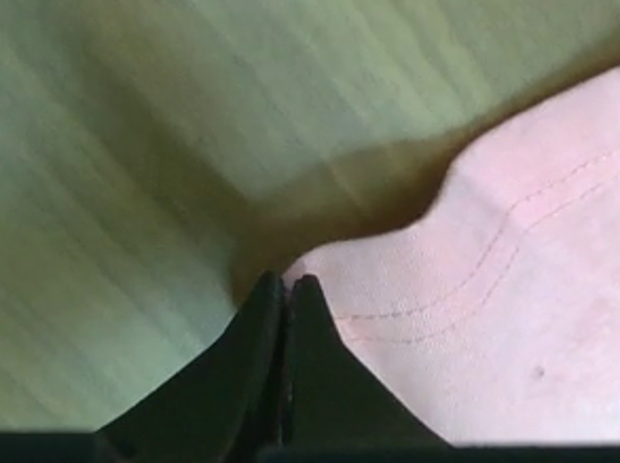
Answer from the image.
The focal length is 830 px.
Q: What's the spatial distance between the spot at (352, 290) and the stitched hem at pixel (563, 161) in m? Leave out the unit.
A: 0.052
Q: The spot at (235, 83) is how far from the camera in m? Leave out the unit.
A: 0.153
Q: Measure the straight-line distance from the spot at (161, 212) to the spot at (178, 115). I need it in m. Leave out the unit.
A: 0.019
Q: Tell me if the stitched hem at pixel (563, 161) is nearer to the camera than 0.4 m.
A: yep
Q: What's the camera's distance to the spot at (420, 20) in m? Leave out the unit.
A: 0.157
